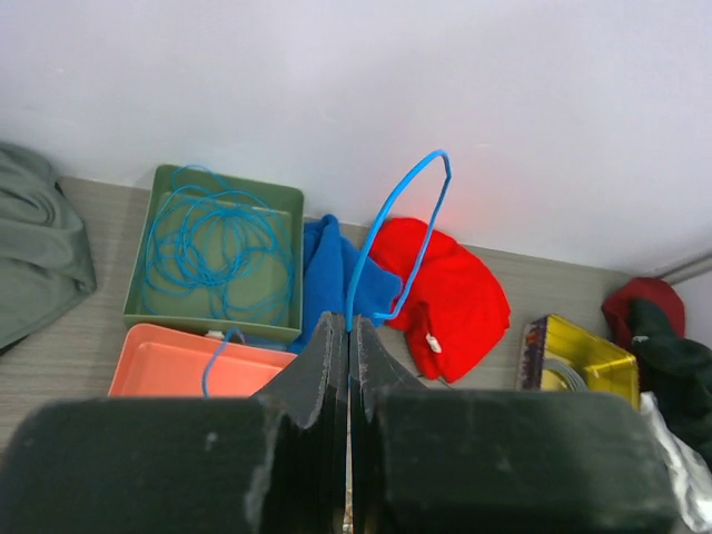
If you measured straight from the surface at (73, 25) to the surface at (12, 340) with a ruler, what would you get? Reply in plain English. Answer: The estimated distance from the surface at (12, 340) to the surface at (73, 25) is 30.3 centimetres.
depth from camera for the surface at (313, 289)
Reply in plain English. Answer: Along the camera's viewing axis, the surface at (313, 289) is 52.6 centimetres out.
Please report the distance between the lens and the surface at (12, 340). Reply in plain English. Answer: The scene depth at the surface at (12, 340) is 43.1 centimetres.
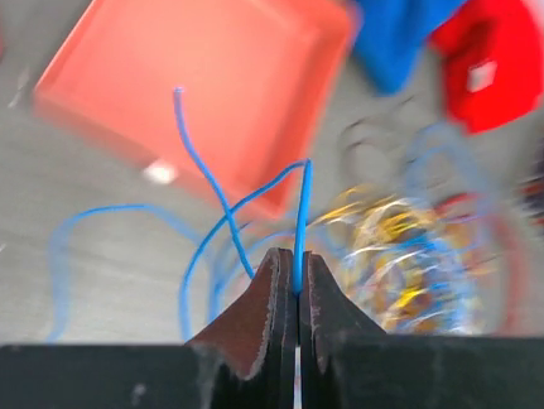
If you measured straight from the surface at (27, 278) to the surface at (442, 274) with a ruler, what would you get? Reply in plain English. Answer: The estimated distance from the surface at (442, 274) to the surface at (27, 278) is 37.9 centimetres.
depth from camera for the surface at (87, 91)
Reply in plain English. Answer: Along the camera's viewing axis, the surface at (87, 91) is 37.5 centimetres out.
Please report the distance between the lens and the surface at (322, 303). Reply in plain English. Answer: The scene depth at the surface at (322, 303) is 9.7 centimetres.
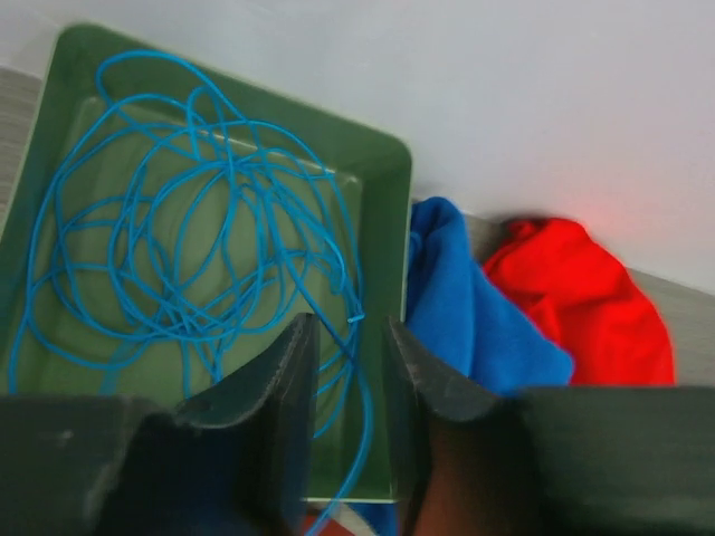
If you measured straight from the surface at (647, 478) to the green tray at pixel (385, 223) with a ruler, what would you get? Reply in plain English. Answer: The estimated distance from the green tray at pixel (385, 223) to the surface at (647, 478) is 24.2 centimetres.
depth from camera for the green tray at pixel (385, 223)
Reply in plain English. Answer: Along the camera's viewing axis, the green tray at pixel (385, 223) is 26.9 centimetres out.
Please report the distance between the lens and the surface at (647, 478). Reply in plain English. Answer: The scene depth at the surface at (647, 478) is 3.1 centimetres.
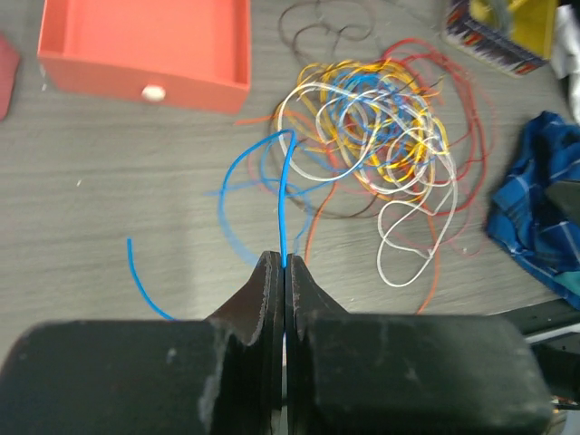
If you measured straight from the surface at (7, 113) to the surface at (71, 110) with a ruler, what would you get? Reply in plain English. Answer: The estimated distance from the surface at (71, 110) to the surface at (7, 113) is 5.3 centimetres.
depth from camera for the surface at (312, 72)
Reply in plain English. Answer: Along the camera's viewing axis, the surface at (312, 72) is 45.3 centimetres out.
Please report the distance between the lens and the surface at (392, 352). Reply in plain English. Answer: The scene depth at the surface at (392, 352) is 3.2 centimetres.
